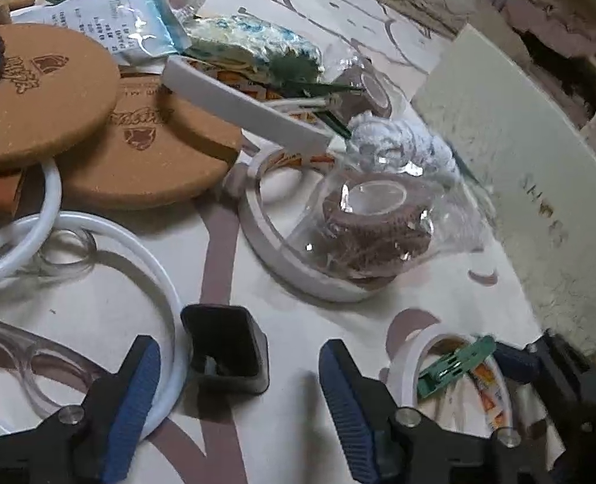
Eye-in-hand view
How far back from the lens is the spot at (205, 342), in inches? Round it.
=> 4 inches.
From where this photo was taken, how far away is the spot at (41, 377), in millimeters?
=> 79 millimeters.
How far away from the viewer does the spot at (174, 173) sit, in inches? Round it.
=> 5 inches.
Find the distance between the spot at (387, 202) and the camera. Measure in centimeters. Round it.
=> 14 centimeters.
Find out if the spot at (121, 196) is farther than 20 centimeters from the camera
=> No.
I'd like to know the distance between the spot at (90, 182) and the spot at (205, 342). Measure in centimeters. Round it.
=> 7 centimeters.
